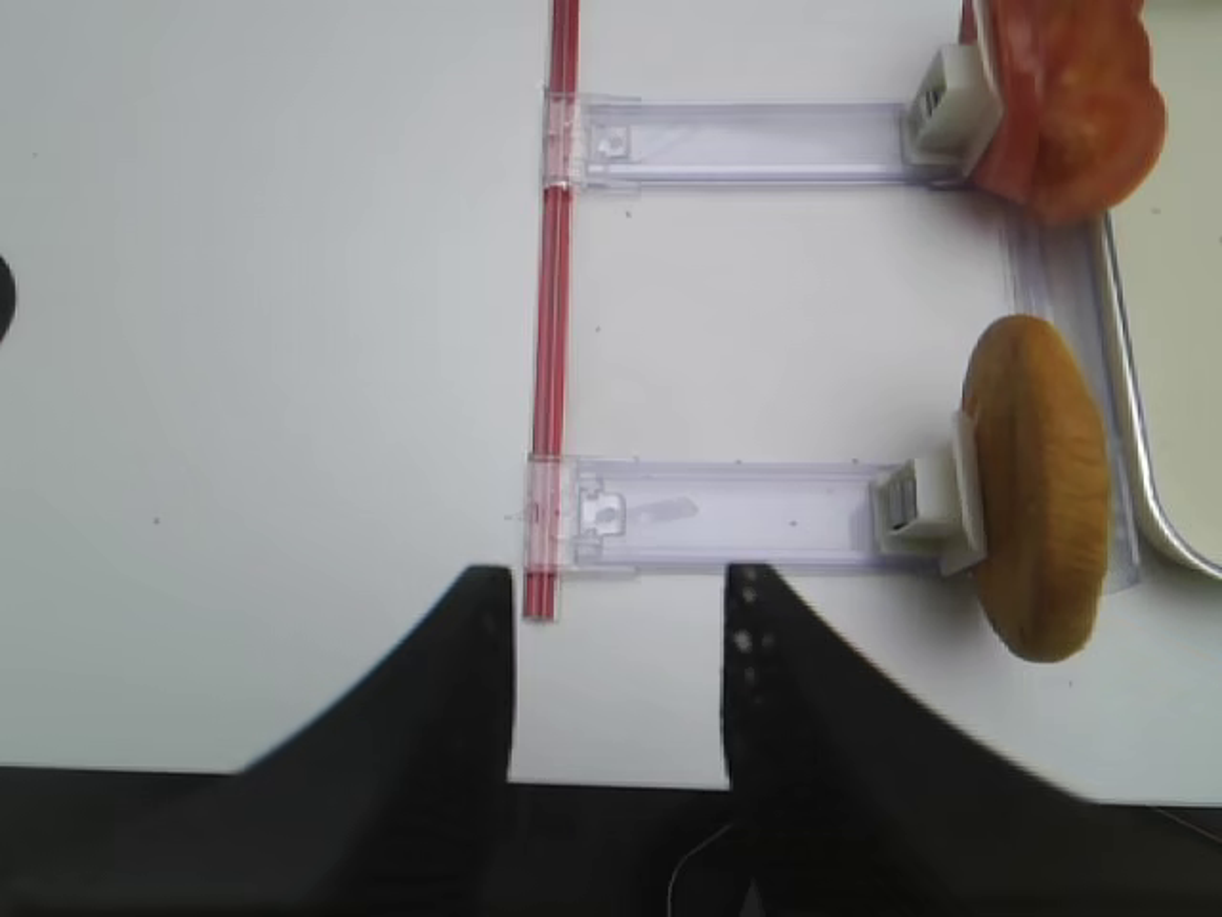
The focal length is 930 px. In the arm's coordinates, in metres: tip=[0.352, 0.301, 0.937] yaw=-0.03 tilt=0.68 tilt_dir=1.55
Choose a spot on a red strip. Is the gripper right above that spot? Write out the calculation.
Red strip: at (558, 199)
Going straight down, the gripper lands at: (616, 680)
Offset right in the picture ≈ -0.019 m
Offset up in the picture ≈ 0.171 m
Picture right, in the arm's axes = (cos(yaw), sin(yaw)) = (cos(-0.03), sin(-0.03)) = (1.000, -0.030)
Picture up, in the arm's axes = (-sin(yaw), cos(yaw)) = (0.030, 1.000)
Move = offset right * picture right + offset up * picture up = -0.019 * (1.000, -0.030) + 0.171 * (0.030, 1.000) = (-0.014, 0.172) m
Target = tip + move = (0.352, 0.301) + (-0.014, 0.172) = (0.338, 0.473) m
Length of the move = sqrt((-0.014)^2 + 0.172^2) = 0.173 m
Lined up (within 0.02 m)? 0.173 >= 0.02, so no
